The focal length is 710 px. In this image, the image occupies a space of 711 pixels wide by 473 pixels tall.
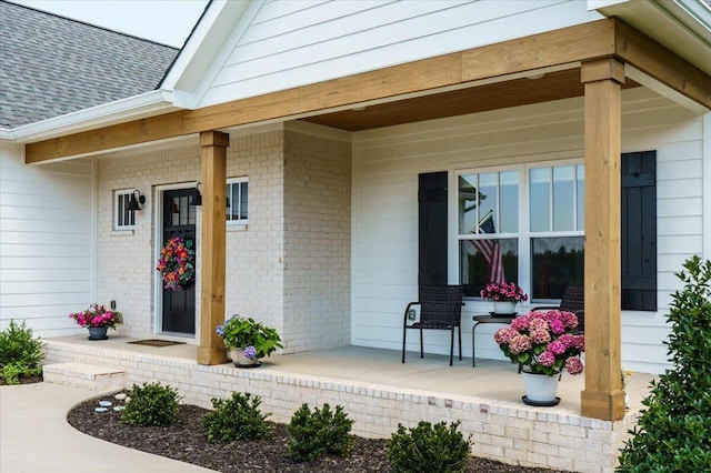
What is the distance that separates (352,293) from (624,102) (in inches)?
144

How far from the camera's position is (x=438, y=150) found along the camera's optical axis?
7.58m

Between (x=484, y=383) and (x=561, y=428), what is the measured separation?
1261 millimetres

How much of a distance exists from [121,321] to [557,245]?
590 cm

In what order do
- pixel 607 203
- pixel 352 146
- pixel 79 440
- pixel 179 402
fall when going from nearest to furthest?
pixel 607 203, pixel 79 440, pixel 179 402, pixel 352 146

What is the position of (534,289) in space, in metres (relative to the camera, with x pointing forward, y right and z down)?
(6.86, 1.74, 0.51)

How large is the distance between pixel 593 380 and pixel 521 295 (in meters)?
2.39

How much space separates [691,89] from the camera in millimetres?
5188

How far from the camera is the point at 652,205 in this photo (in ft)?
19.9

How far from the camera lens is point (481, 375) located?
239 inches

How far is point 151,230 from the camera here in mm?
9273

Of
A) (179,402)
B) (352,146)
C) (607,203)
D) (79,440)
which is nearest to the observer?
(607,203)

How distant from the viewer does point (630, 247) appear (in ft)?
20.1

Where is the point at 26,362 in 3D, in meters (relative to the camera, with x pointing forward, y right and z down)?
(8.32, -3.87, 1.48)

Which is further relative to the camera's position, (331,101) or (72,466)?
(331,101)

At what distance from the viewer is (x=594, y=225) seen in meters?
4.36

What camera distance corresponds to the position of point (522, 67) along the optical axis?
4727 millimetres

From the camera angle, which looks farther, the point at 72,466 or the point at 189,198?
the point at 189,198

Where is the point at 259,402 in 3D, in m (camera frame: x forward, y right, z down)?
(5.64, -0.77, 1.32)

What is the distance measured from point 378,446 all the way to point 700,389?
2.48 metres

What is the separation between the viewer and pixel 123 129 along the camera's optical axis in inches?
312

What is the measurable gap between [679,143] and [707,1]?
3.90ft
